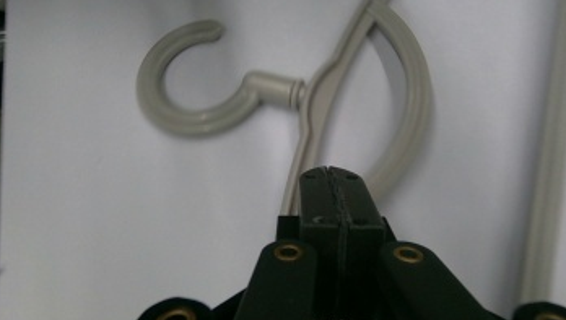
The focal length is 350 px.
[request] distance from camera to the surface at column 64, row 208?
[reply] 0.167 meters
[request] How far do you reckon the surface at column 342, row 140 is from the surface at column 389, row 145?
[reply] 0.022 meters
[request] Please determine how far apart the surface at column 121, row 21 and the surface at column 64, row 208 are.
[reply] 0.108 meters
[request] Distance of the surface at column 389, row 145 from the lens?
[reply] 0.161 meters
